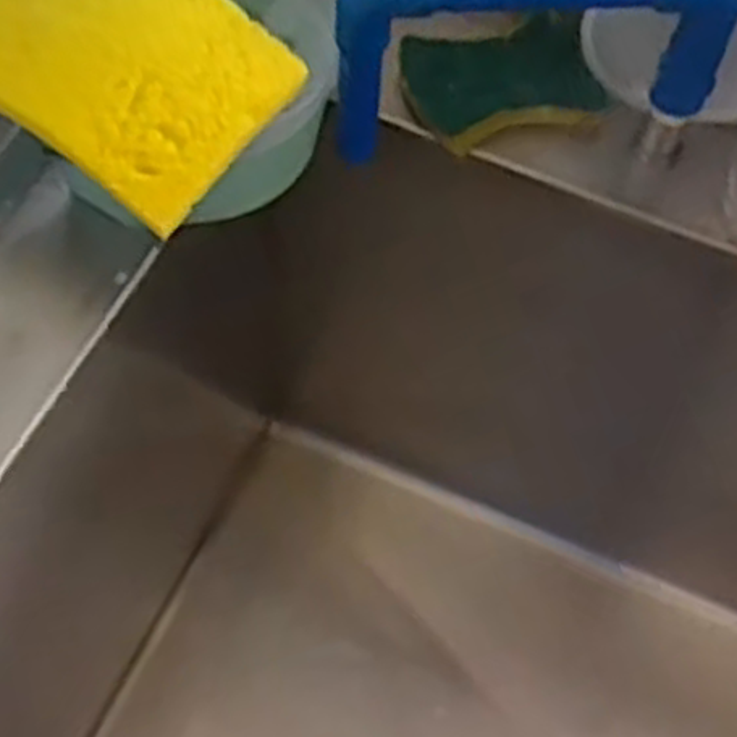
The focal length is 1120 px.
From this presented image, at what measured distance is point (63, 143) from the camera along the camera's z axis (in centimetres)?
45.5

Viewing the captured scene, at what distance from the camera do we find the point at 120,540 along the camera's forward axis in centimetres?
81.8

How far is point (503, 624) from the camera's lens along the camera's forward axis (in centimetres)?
87.0

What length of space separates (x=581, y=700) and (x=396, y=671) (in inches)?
5.69

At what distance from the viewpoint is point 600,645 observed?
87.4cm

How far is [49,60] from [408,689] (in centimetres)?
55.4

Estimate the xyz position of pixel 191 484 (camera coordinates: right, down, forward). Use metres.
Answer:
(-0.137, 0.090, 0.865)

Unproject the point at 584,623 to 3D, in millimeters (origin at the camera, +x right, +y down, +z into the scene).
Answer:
(169, 200, 878)

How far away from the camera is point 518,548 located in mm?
903

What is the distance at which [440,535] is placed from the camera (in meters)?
0.898

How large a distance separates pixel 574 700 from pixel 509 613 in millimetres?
81

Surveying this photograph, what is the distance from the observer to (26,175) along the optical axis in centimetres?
55.4

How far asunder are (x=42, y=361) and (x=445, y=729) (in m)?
0.455

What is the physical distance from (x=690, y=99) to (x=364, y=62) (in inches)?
6.49

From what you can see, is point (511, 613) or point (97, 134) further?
point (511, 613)

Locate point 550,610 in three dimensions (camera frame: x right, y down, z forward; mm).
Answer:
(143, 190, 881)

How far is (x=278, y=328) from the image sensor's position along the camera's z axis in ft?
2.986

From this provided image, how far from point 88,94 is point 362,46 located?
5.01 inches

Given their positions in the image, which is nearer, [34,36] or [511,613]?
[34,36]

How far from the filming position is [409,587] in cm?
87.5

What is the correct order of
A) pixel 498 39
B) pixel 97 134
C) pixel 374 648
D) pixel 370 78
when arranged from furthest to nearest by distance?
1. pixel 374 648
2. pixel 498 39
3. pixel 370 78
4. pixel 97 134

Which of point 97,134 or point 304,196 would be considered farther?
point 304,196

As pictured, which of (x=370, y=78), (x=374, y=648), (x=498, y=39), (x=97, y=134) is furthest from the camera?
(x=374, y=648)
